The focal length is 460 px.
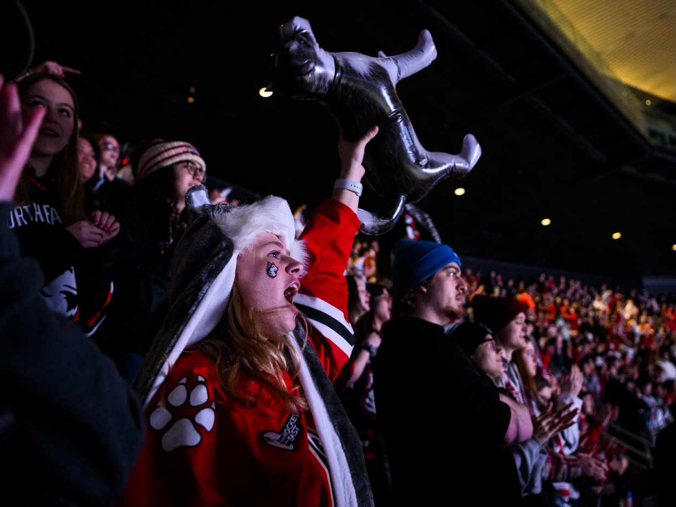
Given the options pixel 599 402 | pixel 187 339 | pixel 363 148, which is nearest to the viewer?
pixel 187 339

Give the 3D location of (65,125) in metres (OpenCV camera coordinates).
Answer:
(-0.99, -0.46, 1.67)

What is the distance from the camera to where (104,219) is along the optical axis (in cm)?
158

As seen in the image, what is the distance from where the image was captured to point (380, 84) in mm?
1282

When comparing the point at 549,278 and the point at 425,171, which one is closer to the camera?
the point at 425,171

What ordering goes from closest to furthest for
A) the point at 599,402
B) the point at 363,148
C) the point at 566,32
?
1. the point at 363,148
2. the point at 566,32
3. the point at 599,402

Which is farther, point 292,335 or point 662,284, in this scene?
point 662,284

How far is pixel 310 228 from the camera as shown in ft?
4.52

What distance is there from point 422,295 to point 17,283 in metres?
1.53

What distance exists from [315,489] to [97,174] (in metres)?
2.32

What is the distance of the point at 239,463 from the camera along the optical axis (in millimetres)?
896

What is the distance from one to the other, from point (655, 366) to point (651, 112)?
5.01m

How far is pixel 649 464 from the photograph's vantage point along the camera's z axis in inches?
237

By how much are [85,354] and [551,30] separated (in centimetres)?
631

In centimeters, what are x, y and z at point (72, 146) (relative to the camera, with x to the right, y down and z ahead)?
(-100, -40, 173)

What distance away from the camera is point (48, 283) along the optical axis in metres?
1.42

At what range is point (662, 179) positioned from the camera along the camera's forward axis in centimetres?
894

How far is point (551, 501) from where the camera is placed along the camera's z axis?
214 cm

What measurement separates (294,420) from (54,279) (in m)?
0.95

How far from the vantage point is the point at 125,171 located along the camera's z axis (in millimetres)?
3329

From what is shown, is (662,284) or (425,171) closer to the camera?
(425,171)

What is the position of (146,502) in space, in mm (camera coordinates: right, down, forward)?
(-323, 420, 773)

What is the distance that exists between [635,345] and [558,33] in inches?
442
